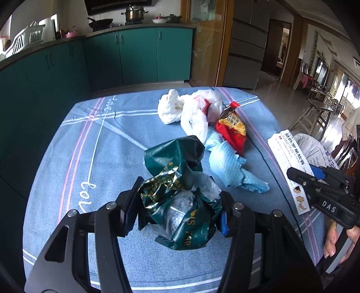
Order the blue tablecloth seen at [108, 144] and the red snack packet seen at [231, 128] by distance to the camera: which is closest? the red snack packet
Order the white plastic bag seen at [197, 115] and the tissue wad seen at [169, 107] by distance to the camera: which is closest? the white plastic bag
Order point [265, 84] and the crumpled dark green foil bag seen at [177, 193] by distance to the camera: which is closest? the crumpled dark green foil bag seen at [177, 193]
